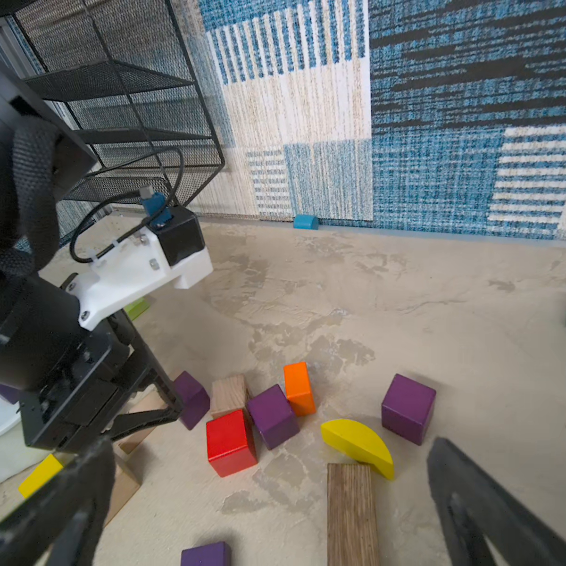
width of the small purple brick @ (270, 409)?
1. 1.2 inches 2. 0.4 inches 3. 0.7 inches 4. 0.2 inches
1.

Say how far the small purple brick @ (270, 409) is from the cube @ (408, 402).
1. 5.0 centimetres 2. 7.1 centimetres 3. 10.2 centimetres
3.

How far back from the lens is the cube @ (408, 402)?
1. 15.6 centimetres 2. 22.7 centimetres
2.

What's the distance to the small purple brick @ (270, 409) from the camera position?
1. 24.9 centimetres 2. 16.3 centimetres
1.

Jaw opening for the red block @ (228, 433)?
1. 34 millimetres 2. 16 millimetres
1.

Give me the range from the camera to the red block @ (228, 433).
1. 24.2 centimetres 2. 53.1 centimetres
1.

